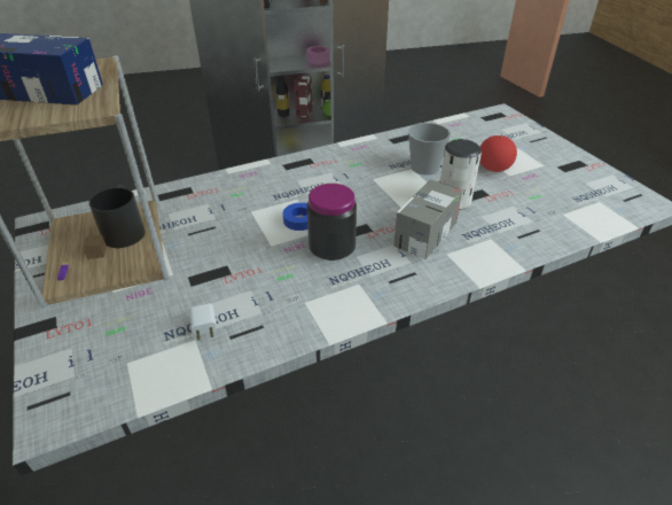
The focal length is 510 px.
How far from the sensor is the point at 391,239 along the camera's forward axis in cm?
92.1

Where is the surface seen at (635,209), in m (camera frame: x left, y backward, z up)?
(-0.583, -0.987, 0.084)

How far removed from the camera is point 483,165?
1.080 metres

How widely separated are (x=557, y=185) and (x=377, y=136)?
42.0 cm

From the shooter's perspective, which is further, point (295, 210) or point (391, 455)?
point (391, 455)

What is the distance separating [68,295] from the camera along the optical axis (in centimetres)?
80.2

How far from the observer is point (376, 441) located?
5.058 feet

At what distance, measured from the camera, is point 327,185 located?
0.854 metres

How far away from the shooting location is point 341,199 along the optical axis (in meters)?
0.823

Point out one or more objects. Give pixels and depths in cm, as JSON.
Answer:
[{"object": "box", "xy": [427, 218], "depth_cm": 84.2}, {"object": "jar", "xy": [331, 220], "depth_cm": 81.5}]

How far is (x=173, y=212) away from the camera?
38.76 inches

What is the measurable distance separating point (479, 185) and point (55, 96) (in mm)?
772

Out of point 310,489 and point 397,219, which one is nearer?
point 397,219

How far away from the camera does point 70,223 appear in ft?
3.087

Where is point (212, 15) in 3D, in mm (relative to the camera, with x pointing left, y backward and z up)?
(484, -1998, 931)

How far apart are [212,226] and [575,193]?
0.722 metres

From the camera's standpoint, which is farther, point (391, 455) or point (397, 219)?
point (391, 455)

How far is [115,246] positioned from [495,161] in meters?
0.752
